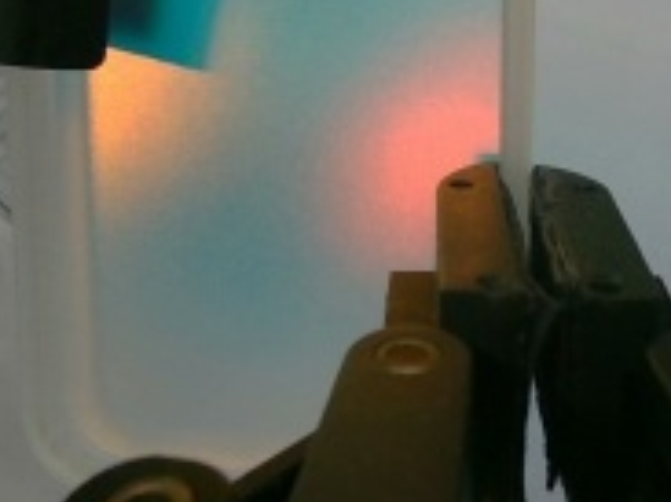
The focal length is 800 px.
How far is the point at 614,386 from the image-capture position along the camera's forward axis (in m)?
0.07

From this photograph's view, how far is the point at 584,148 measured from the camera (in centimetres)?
22.6

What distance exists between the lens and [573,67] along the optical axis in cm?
24.4

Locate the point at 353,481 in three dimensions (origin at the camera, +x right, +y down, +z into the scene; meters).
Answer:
(0.002, 0.016, 0.058)

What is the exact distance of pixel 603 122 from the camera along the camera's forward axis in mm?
229

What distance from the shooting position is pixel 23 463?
0.22 meters

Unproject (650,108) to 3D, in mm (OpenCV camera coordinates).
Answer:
(95, -43, 227)

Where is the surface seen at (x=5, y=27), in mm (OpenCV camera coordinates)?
(-39, -27, 99)

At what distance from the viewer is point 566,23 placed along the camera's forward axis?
25.5cm

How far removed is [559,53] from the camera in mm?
249

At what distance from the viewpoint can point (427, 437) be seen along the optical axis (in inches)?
2.42

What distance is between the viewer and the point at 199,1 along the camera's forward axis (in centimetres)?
9.7
